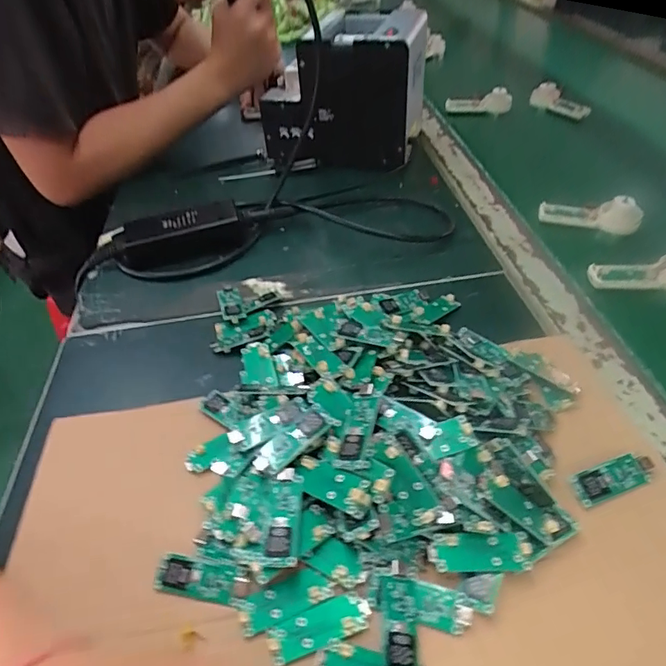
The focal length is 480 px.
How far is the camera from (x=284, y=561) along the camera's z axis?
0.250 meters

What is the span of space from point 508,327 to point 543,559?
19.0 centimetres

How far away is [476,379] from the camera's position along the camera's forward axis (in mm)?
315

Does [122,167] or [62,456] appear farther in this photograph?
[122,167]

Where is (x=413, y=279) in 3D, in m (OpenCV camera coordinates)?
(0.075, -0.050, 0.452)

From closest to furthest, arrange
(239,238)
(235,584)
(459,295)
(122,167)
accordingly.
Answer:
(235,584)
(459,295)
(239,238)
(122,167)

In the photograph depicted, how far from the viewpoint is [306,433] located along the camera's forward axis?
0.943 ft

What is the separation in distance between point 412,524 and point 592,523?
10.5cm

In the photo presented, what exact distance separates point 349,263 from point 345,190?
6.01 inches

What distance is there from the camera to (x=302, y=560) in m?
0.265

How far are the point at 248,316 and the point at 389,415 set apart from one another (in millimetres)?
176

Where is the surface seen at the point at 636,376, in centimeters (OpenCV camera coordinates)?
(22.0, 3.1, 35.1)

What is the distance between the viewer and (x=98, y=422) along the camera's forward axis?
13.93 inches

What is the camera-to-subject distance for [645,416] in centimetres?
32.6

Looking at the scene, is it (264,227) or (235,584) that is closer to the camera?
(235,584)

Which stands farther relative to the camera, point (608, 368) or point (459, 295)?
point (459, 295)

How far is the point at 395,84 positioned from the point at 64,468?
0.494m

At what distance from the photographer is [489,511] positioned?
0.257 metres

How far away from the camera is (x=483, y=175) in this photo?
0.577 metres

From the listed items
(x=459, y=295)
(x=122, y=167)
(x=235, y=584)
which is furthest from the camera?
(x=122, y=167)

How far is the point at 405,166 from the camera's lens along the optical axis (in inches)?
22.97

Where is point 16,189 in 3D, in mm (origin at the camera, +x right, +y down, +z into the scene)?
(-385, -175, 591)

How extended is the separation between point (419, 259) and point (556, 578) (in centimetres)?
29.7
